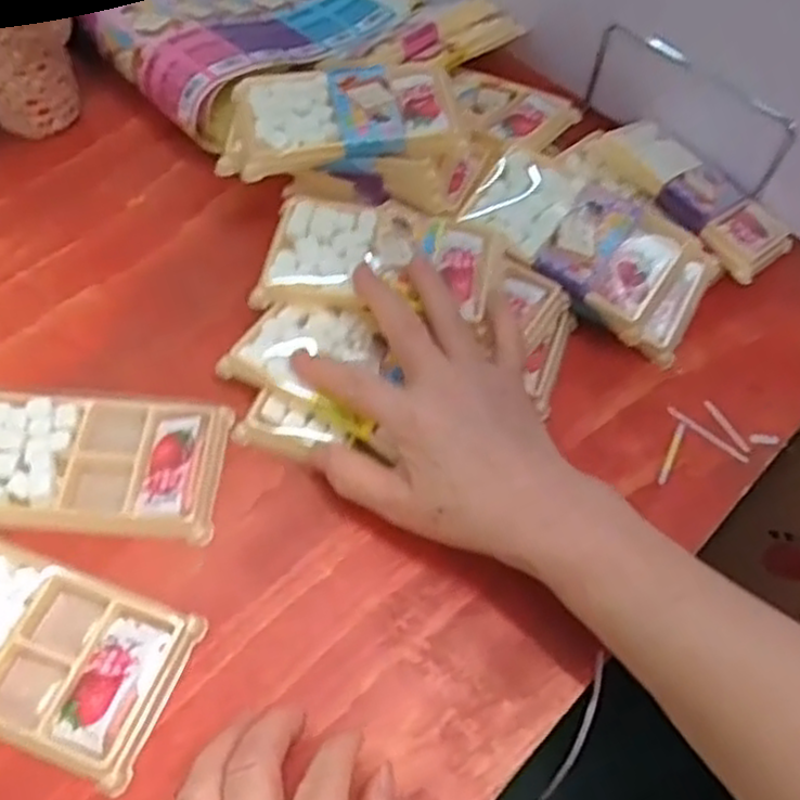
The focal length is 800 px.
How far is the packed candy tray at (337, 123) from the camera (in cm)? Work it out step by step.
Edges: (216, 162), (462, 121)
Physical span ≈ 15.6 cm
Span in the image = √((462 − 216)² + (162 − 121)²) = 249 px
Depth = focal length × physical span / span in the image = 800 × 15.6 / 249 = 50.1 cm
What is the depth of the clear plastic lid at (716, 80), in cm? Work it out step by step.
Edges: (595, 57), (784, 158)
Physical span ≈ 14.7 cm
Span in the image = √((784 − 595)² + (158 − 57)²) = 214 px
Depth = focal length × physical span / span in the image = 800 × 14.7 / 214 = 55.0 cm
